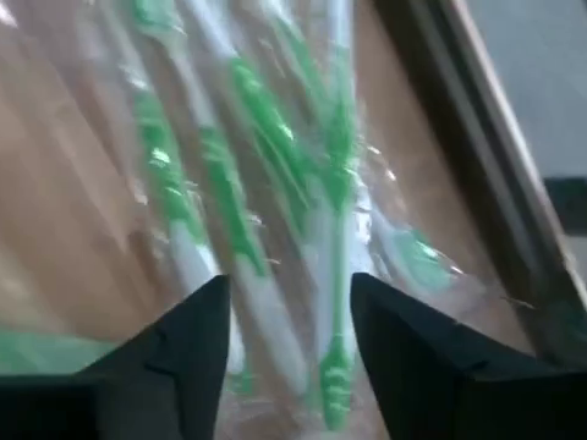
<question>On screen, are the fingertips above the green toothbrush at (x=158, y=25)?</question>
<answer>No.</answer>
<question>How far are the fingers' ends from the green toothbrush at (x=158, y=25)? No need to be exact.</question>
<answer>4 inches in a straight line.</answer>
